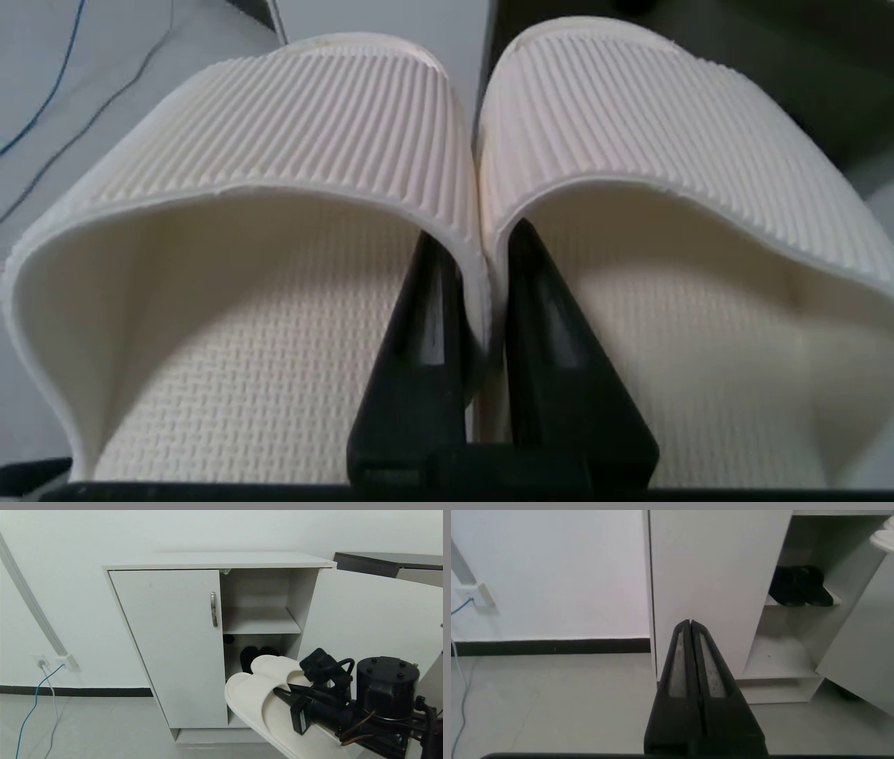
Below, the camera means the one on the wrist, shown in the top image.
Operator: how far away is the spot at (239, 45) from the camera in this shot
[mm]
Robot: 1053 millimetres
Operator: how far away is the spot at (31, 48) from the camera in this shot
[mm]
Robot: 1078 millimetres
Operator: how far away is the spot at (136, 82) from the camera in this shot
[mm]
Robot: 1012 millimetres
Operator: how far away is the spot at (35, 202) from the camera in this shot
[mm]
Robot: 906 millimetres
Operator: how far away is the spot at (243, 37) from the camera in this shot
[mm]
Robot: 1061 millimetres
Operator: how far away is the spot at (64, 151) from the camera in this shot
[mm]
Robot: 952 millimetres
